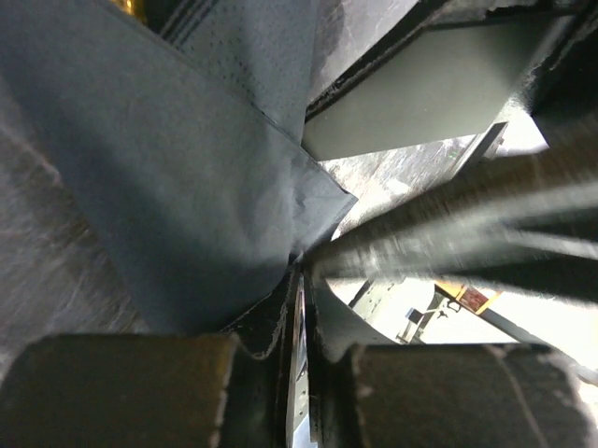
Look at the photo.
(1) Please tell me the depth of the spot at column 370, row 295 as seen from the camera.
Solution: 0.324 metres
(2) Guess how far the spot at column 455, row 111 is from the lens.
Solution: 0.102 metres
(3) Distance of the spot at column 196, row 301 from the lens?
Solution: 0.092 metres
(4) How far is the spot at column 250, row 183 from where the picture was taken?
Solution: 0.088 metres
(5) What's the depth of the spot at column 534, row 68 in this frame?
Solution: 0.094 metres
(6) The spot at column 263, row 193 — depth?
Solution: 0.094 metres
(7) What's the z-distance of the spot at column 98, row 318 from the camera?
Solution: 0.081 metres
